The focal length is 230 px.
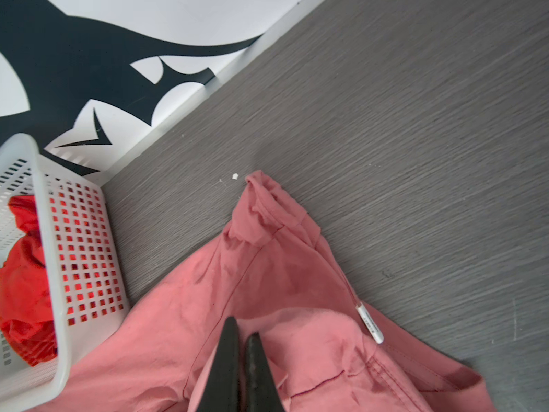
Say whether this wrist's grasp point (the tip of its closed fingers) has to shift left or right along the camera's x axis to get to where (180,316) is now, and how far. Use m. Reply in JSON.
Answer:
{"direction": "left", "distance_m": 0.102}

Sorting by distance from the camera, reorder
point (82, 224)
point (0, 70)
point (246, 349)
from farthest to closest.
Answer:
point (82, 224)
point (0, 70)
point (246, 349)

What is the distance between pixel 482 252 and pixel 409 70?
15.7 cm

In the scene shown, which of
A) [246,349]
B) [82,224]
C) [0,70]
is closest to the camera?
[246,349]

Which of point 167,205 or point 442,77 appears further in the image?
point 167,205

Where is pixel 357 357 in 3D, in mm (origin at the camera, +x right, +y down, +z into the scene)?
(63, 109, 183)

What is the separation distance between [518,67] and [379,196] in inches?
5.32

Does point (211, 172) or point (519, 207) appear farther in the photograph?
point (211, 172)

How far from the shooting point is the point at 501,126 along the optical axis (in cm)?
20.1

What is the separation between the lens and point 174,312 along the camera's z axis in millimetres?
265

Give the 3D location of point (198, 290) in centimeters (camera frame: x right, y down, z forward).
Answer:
(-8.8, 9.2, 25.7)

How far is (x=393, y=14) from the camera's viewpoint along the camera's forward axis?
0.768 ft

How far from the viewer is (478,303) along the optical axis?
19.4 centimetres

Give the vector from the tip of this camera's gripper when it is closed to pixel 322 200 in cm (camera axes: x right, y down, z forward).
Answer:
(5.6, -5.6, 14.3)

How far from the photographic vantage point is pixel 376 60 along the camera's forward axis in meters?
0.235

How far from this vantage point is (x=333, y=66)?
0.812 feet

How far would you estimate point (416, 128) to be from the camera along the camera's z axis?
0.219 metres

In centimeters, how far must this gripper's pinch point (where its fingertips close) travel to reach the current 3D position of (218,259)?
16.7

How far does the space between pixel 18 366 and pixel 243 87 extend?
0.549 m

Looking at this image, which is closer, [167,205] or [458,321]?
[458,321]

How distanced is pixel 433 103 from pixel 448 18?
0.072 meters

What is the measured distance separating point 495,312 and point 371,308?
0.085m

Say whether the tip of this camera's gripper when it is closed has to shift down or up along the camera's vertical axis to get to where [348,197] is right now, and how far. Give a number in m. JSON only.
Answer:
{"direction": "up", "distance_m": 0.058}

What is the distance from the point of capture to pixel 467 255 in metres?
0.199

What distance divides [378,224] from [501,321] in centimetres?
10.4

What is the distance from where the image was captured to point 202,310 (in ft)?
0.840

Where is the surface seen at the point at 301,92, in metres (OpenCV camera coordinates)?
(0.027, -0.115, 0.255)
